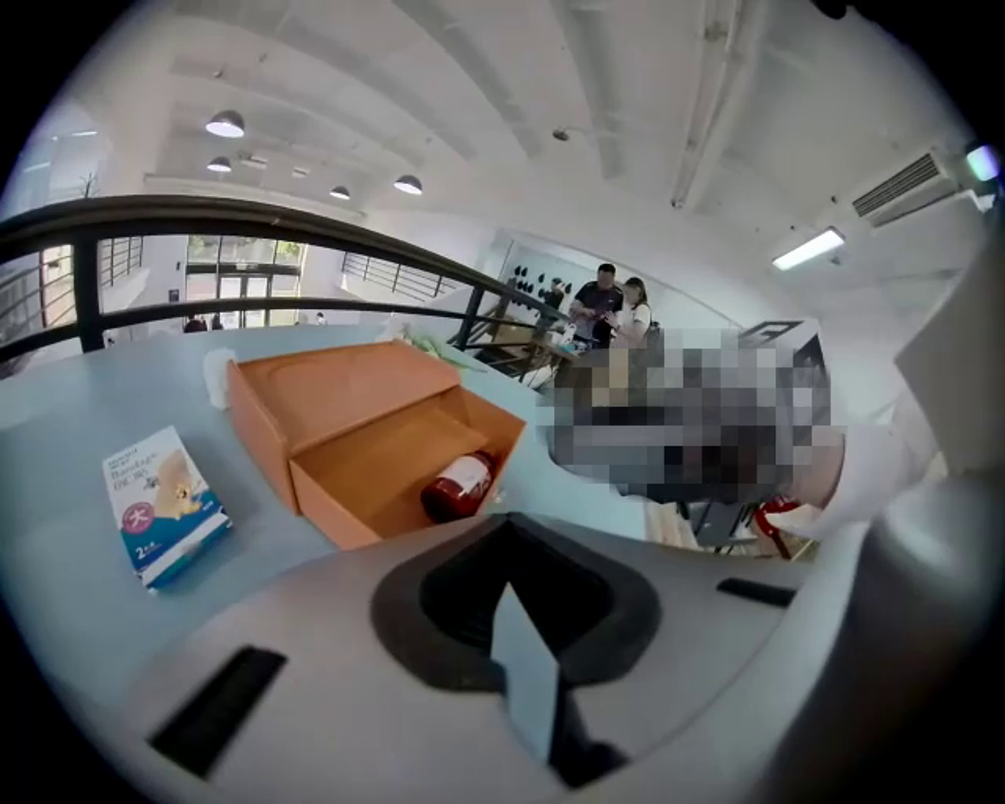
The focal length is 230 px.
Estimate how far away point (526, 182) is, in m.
3.17
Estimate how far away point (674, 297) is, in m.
3.01
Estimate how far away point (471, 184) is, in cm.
323.0
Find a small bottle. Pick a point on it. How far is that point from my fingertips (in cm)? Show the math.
Where the fingertips would meet: pixel (519, 509), depth ≈ 11.0 cm
Small bottle: pixel (459, 486), depth ≈ 19.2 cm
Forward = object depth − fingertip depth = 19.2 − 11.0 = 8.2 cm
Right of the fingertips ≈ -4.5 cm
Down from the fingertips ≈ 1.9 cm
Total distance = √(forward² + right² + down²) = √(8.2² + (-4.5)² + 1.9²) = 9.5 cm
